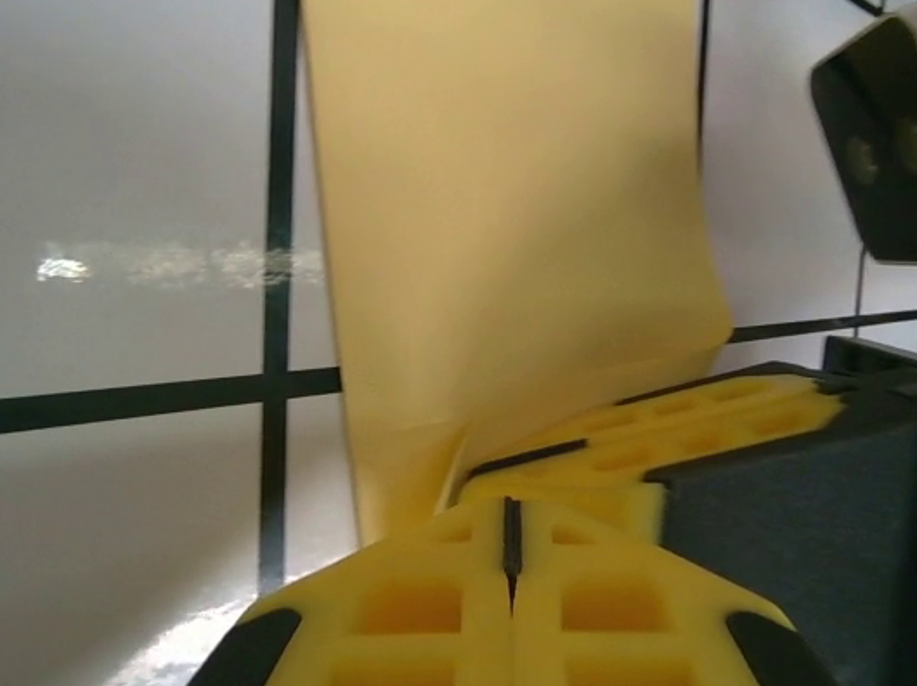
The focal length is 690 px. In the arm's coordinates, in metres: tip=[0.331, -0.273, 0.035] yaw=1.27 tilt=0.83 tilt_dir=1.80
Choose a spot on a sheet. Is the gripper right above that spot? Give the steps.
Sheet: at (507, 160)
Spot straight below the gripper: (405, 483)
Offset right in the picture ~ 0.021 m
Offset up in the picture ~ 0.054 m
Picture right, in the arm's axes = (cos(yaw), sin(yaw)) = (cos(1.27), sin(1.27)) = (0.296, 0.955)
Picture up, in the arm's axes = (-sin(yaw), cos(yaw)) = (-0.955, 0.296)
Move = offset right * picture right + offset up * picture up = 0.021 * (0.296, 0.955) + 0.054 * (-0.955, 0.296) = (-0.045, 0.036) m
New position = tip + move = (0.331, -0.273) + (-0.045, 0.036) = (0.286, -0.237) m
Distance to move = sqrt((-0.045)**2 + 0.036**2) = 0.058 m
Lined up (within 0.02 m)? 0.058 >= 0.02, so no
